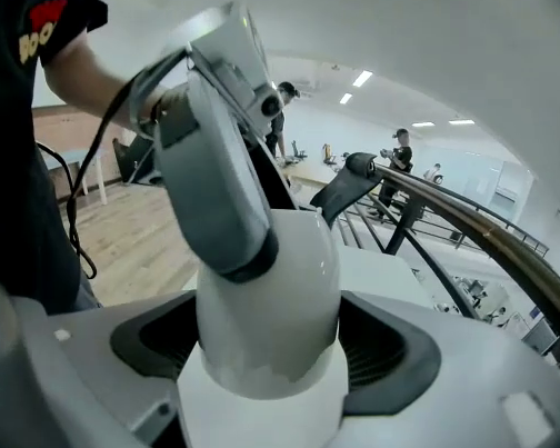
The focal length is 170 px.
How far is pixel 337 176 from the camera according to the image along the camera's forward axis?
1379mm

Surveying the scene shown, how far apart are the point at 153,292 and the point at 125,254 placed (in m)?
0.575

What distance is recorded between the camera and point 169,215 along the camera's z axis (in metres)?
1.933

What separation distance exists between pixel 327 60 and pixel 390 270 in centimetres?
242.4

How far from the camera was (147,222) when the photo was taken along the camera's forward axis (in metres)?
1.672

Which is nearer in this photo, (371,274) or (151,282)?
(371,274)

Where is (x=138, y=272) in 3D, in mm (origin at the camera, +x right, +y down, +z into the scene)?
(-1165, 426, 1110)

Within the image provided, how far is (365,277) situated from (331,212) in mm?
762

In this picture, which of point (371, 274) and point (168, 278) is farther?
point (168, 278)

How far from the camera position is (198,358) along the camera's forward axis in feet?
0.655

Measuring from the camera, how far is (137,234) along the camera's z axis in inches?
57.85

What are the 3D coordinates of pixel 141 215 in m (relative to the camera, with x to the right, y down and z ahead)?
(-1.775, -0.091, 1.769)

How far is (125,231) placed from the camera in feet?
4.687

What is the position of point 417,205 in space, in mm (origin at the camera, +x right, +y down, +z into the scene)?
(665, -82, 687)

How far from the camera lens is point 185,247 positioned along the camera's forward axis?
153.8 cm

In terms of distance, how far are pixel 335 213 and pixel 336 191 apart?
238 mm

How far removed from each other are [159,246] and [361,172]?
6.229ft

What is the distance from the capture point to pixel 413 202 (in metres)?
0.697

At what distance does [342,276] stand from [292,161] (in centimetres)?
158.9

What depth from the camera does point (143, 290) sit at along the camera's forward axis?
1.010 meters
